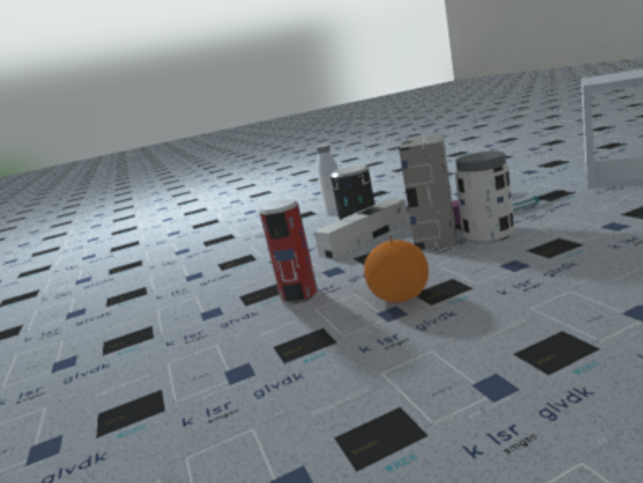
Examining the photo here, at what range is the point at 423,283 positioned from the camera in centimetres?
60.2

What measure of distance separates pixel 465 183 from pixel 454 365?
0.341 metres

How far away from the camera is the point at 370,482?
1.191 feet

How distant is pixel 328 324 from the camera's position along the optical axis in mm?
611

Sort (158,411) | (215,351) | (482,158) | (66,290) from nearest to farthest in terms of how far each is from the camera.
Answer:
(158,411) → (215,351) → (482,158) → (66,290)

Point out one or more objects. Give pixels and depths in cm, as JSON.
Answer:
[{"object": "can", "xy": [351, 190], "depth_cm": 92.3}, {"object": "box", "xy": [428, 191], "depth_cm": 74.8}, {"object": "jar", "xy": [484, 196], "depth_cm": 72.3}]

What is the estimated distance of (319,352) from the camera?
1.813 feet

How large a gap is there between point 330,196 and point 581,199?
1.593ft

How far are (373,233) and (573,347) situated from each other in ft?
1.499

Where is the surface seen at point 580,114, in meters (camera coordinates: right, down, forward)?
(0.915, -0.448, 1.722)

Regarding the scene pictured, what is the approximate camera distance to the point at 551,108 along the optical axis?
1989 mm

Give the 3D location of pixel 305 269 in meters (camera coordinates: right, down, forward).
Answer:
(-0.019, 0.038, 0.678)

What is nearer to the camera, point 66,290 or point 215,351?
point 215,351

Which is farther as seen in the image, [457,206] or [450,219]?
[457,206]

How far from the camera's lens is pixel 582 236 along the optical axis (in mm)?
699

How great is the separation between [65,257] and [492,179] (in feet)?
3.224

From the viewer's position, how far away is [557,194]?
878mm

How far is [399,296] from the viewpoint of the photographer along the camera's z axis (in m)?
0.598
